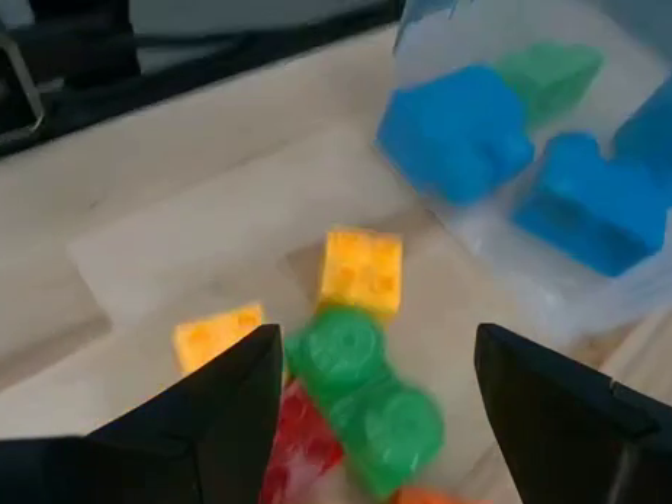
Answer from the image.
Measured along the approach axis, the fingertips are short of the blue block at (452, 137) by 5.2 inches.
Counting only the direction the gripper points, the green block at (380, 413) is ahead of the jaw tips by 1.2 inches.
Centering the tool tip on the red block at (306, 455) calls for a sideways translation of 0.8 inches left.
In the photo, the blue block at (452, 137) is found to the right of the gripper.
